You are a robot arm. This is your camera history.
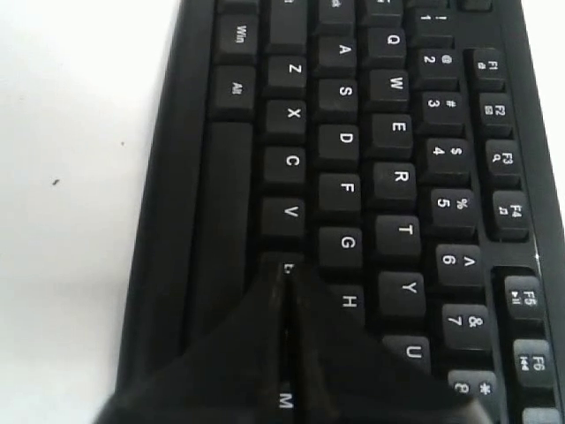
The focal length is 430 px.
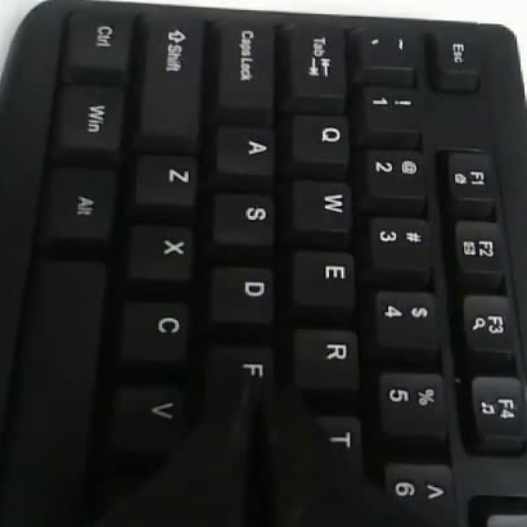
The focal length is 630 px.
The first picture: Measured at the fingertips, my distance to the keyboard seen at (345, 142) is 2.6 inches.
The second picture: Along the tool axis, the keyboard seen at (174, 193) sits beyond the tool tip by 1.9 inches.
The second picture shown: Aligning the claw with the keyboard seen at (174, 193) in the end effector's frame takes 0.7 inches to the left and 1.6 inches up.
